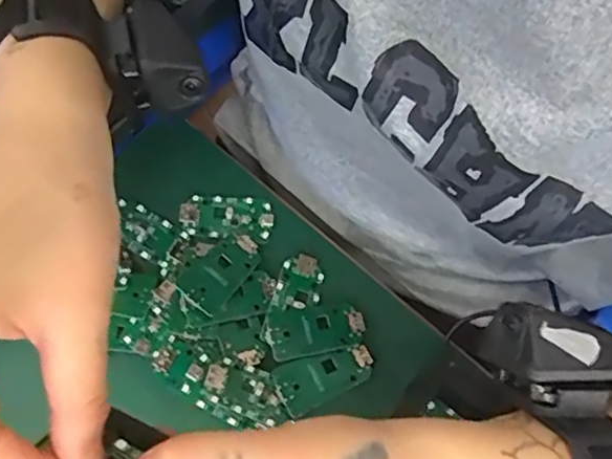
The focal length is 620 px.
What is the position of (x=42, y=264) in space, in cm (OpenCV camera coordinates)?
(-8.2, 1.1, 18.7)

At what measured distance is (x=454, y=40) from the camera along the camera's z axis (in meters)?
0.25

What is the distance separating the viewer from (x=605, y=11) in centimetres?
19.3

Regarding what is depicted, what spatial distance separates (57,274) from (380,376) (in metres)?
0.26

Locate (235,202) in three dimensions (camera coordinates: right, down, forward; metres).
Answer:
(-0.050, -0.019, 0.435)

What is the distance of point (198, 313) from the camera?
0.39 meters

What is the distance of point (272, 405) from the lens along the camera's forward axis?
383 millimetres

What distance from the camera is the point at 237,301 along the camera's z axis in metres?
0.40

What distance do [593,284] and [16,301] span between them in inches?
14.11

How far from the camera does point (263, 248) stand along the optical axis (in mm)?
426

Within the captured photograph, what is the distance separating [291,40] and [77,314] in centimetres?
17.2

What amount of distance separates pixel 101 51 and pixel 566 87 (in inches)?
7.42

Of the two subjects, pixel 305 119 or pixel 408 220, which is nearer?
pixel 305 119

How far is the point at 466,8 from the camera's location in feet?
0.77

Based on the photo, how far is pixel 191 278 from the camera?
39.9 cm

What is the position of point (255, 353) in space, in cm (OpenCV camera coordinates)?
(-3.3, 8.0, 39.7)

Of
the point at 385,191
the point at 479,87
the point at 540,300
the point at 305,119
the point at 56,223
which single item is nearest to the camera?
the point at 56,223

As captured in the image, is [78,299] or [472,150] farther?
[472,150]

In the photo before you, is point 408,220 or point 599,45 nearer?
point 599,45

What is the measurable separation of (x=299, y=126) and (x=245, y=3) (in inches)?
3.53

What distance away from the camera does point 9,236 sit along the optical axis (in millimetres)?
182

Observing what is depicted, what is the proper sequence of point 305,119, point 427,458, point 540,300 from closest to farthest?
point 427,458, point 305,119, point 540,300

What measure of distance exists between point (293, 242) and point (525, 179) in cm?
19.8
